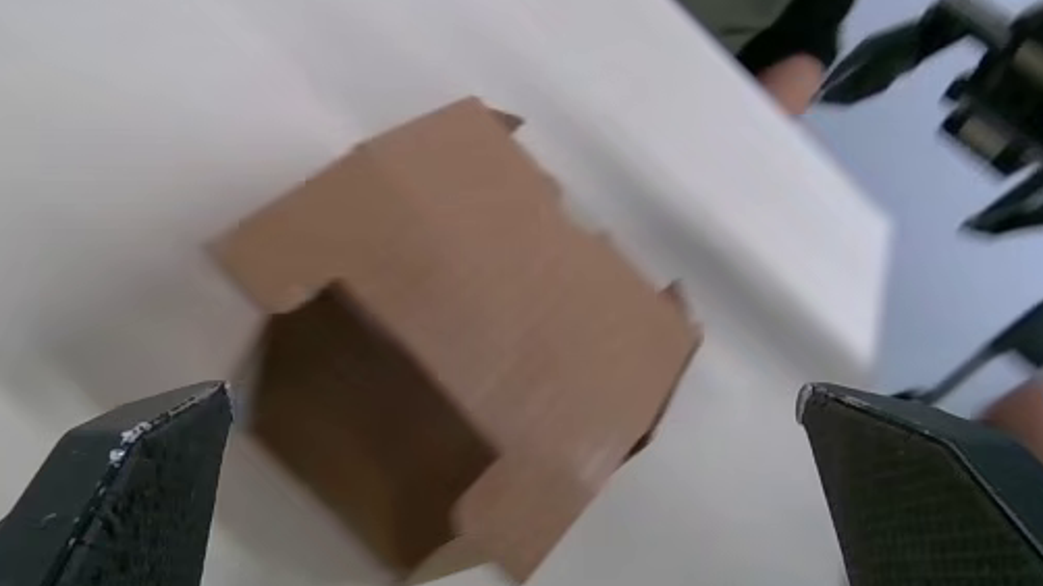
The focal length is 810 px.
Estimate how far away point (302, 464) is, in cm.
22.4
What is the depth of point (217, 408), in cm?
9.7
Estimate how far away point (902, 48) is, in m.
0.326
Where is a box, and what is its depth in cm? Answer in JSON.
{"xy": [468, 358], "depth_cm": 19.0}
